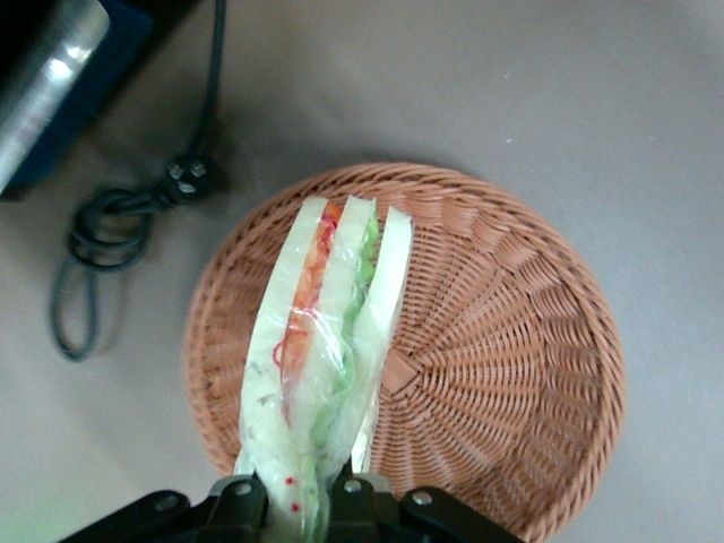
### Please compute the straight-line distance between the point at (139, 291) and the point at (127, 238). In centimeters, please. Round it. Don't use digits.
five centimetres

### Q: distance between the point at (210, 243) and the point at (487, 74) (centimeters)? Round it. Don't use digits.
twenty-four centimetres

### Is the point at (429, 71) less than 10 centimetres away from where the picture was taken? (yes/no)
no

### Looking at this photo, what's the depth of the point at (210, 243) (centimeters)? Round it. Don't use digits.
thirty-five centimetres

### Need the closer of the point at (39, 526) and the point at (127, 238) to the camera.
the point at (127, 238)

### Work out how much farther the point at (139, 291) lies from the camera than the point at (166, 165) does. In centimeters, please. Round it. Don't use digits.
six centimetres

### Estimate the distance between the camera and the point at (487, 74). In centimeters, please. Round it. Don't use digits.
thirty centimetres

